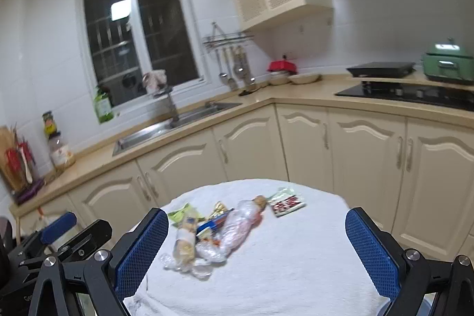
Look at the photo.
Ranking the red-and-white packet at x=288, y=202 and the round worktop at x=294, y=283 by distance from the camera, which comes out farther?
The red-and-white packet is the farther one.
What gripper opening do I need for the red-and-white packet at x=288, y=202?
7.1 cm
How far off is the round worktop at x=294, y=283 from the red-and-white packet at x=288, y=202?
Close to 19.7 cm.
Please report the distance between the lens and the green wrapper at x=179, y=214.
Close to 47.1 cm.
